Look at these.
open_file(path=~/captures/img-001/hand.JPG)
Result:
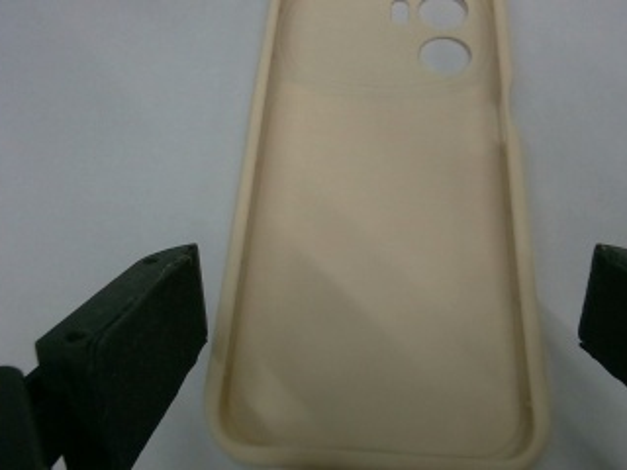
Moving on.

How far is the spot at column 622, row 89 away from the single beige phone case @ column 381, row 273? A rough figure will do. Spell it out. Four inches.
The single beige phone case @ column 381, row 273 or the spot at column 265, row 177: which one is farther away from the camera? The spot at column 265, row 177.
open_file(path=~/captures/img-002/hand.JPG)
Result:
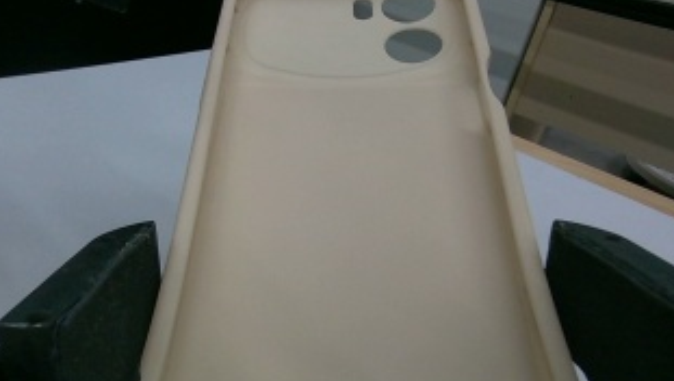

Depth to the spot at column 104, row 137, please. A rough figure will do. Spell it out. Thirteen inches.
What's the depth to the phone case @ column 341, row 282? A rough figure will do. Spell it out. Four inches.
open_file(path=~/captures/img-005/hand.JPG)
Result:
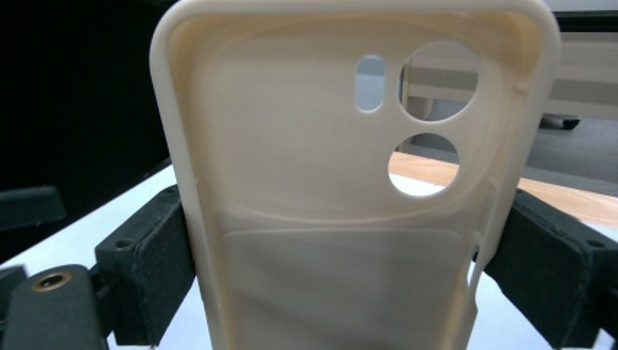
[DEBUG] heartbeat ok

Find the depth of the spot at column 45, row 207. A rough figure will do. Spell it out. Nine inches.
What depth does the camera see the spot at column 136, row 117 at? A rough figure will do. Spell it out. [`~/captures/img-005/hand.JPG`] Forty-five inches.
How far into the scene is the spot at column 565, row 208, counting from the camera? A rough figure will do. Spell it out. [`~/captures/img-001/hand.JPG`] Five inches.
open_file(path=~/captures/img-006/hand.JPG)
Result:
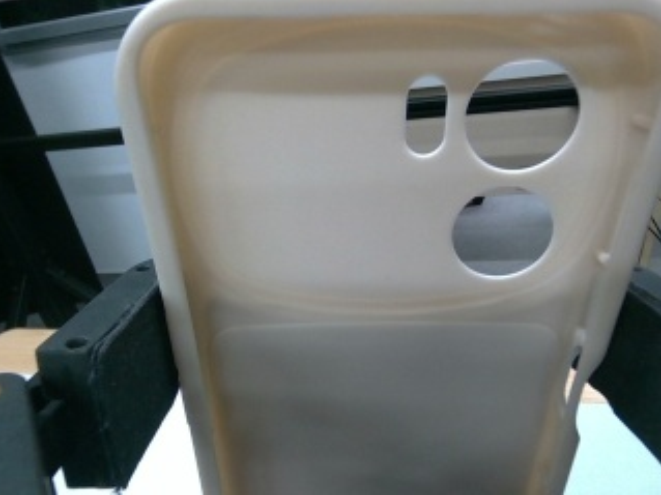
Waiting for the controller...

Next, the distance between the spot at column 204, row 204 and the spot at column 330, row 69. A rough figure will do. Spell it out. One inch.
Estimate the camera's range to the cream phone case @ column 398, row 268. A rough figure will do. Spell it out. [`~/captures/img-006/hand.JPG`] Three inches.
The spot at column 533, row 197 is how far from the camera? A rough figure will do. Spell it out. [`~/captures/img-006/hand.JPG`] Seventy-nine inches.
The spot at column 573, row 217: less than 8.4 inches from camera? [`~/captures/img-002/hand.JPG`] No.
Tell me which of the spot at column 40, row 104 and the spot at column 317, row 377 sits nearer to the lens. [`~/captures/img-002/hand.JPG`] The spot at column 317, row 377.
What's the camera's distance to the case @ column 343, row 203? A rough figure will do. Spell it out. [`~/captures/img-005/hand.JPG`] Three inches.
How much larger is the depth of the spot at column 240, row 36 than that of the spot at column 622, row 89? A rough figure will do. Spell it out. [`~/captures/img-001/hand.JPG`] One inch.
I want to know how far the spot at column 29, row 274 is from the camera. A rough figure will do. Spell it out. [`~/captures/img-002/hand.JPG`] Eight inches.
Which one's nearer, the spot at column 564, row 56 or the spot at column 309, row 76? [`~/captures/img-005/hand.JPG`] The spot at column 309, row 76.
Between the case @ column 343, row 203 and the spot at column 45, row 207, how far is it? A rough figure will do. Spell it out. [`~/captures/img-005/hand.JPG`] Ten inches.
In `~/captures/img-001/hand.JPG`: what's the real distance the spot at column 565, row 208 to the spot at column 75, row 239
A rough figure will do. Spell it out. Six inches.
